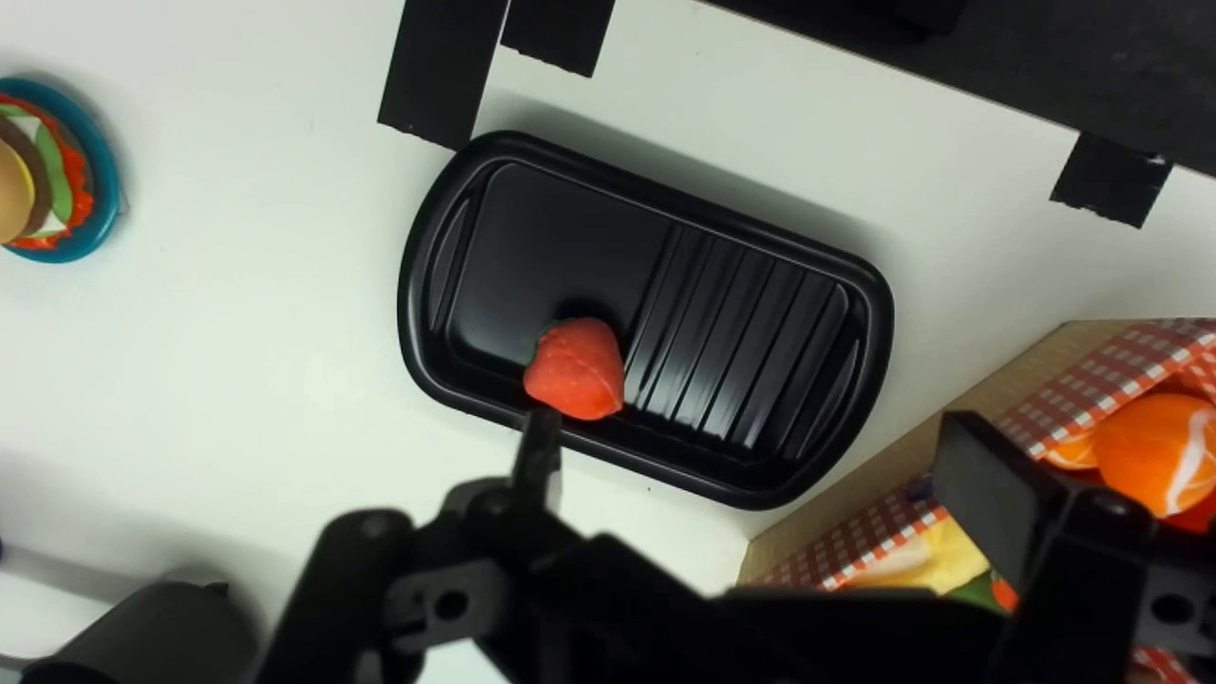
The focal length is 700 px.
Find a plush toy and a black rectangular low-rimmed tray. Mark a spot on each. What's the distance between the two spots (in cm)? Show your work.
Plush toy: at (577, 370), depth: about 35.1 cm
Black rectangular low-rimmed tray: at (551, 241), depth: about 38.1 cm
Difference across the image: about 7.1 cm
Depth difference = 38.1 - 35.1 = 3.0 cm
Straight-line distance = sqrt(difference across the image^2 + depth difference^2) = sqrt(7.1^2 + 3.0^2) = 7.7 cm
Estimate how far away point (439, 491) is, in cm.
44.1
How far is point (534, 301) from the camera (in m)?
0.393
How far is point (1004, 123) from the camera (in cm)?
34.7
